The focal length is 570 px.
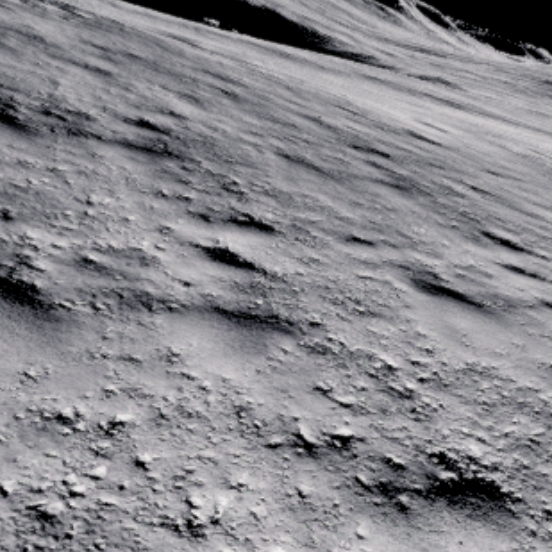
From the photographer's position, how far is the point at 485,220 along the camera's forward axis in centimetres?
928

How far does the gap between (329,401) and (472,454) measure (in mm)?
1049

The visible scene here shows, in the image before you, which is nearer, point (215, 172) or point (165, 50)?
point (215, 172)

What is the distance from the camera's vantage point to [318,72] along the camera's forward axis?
1976 inches

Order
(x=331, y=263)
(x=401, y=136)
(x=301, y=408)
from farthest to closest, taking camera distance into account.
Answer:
(x=401, y=136) > (x=331, y=263) > (x=301, y=408)

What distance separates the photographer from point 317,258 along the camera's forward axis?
626 centimetres

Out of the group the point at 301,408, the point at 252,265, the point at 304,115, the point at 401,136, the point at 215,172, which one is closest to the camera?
the point at 301,408

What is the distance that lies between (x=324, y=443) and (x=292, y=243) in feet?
10.6

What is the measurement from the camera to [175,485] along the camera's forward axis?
3092 millimetres

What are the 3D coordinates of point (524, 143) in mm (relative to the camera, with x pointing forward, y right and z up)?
(20934, 9677, 5187)

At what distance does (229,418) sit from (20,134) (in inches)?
206

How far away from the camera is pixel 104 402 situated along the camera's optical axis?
11.7 feet

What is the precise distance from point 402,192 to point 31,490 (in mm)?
7786

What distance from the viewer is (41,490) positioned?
295 cm

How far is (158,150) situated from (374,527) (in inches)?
250

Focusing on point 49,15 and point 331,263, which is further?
point 49,15

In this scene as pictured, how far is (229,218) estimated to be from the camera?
6727mm

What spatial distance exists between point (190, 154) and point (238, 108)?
3799mm

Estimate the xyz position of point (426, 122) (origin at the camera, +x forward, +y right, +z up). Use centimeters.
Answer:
(1778, 484, 492)

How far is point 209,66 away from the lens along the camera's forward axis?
49.3 feet

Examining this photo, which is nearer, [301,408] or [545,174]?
[301,408]

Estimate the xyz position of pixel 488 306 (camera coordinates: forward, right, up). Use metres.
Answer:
(6.05, 2.38, -0.34)

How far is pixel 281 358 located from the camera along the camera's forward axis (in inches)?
171
